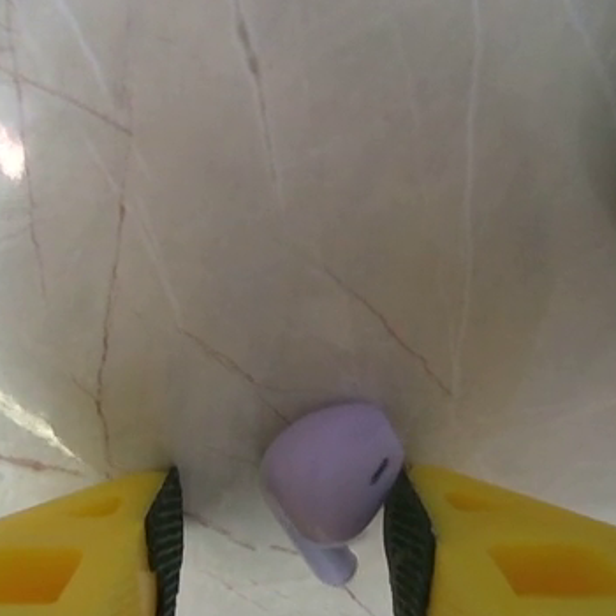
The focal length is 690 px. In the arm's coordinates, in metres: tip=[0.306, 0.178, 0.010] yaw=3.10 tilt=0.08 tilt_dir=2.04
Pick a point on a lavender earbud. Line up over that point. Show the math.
Lavender earbud: at (330, 472)
Spot straight below the gripper: (282, 502)
Offset right in the picture ≈ 0.005 m
Offset up in the picture ≈ 0.012 m
Picture right, in the arm's axes = (cos(yaw), sin(yaw)) = (cos(3.10), sin(3.10)) = (-0.999, 0.042)
Picture up, in the arm's axes = (-sin(yaw), cos(yaw)) = (-0.042, -0.999)
Move = offset right × picture right + offset up × picture up = 0.005 × (-0.999, 0.042) + 0.012 × (-0.042, -0.999) = (-0.005, -0.012) m
New position = tip + move = (0.306, 0.178) + (-0.005, -0.012) = (0.301, 0.166) m
Distance to move = √((-0.005)² + (-0.012)²) = 0.013 m
Already lined up (within 0.02 m)? 0.013 < 0.02, so yes
